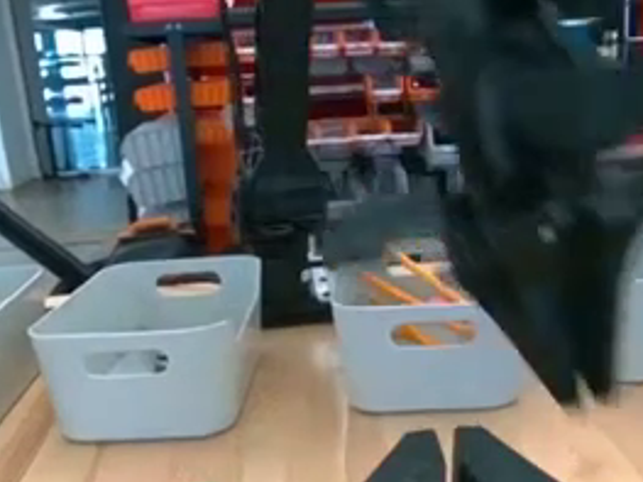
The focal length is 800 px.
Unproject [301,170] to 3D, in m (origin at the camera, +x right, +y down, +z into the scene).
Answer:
(-0.016, -0.061, 0.718)

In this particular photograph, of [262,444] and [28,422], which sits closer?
[262,444]

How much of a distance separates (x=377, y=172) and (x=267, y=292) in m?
1.66

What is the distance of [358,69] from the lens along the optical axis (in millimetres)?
2365

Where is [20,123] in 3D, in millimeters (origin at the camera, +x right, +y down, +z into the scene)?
(-1908, -731, 5242)

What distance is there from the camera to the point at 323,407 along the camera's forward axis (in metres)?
0.56

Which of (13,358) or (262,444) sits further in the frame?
(13,358)

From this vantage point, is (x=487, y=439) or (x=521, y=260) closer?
(x=487, y=439)

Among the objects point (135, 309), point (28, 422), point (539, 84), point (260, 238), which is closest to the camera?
point (539, 84)

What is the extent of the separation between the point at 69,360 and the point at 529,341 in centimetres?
32.6

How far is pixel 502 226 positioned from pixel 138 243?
7.464 feet

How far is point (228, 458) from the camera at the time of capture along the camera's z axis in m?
0.50

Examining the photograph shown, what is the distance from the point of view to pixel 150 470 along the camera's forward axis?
49.5 cm

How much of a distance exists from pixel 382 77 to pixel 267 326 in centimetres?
171.6

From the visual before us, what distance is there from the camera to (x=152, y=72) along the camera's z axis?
2.78 m

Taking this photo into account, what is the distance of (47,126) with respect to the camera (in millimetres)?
5223

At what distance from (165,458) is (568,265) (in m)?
0.31

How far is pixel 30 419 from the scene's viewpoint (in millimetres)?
588

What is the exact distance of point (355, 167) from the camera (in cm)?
238.6

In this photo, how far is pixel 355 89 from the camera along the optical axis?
2383mm

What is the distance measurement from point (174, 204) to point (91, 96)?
2695 millimetres

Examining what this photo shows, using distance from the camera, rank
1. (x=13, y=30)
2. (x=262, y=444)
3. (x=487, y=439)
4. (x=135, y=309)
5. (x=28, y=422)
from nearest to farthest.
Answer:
(x=487, y=439)
(x=262, y=444)
(x=28, y=422)
(x=135, y=309)
(x=13, y=30)

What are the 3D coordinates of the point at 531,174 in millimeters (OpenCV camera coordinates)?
(79, -24, 298)
